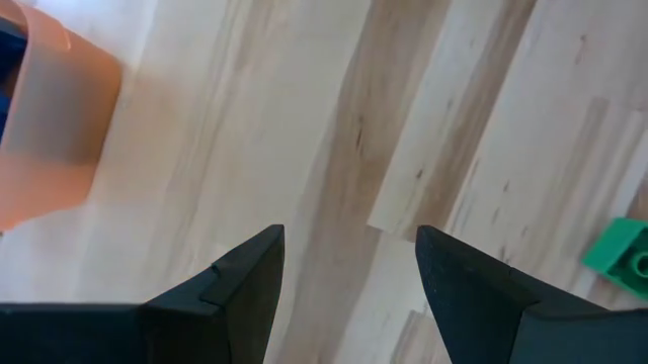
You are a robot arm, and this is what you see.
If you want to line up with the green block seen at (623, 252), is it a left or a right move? right
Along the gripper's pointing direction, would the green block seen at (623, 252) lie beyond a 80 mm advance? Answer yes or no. no
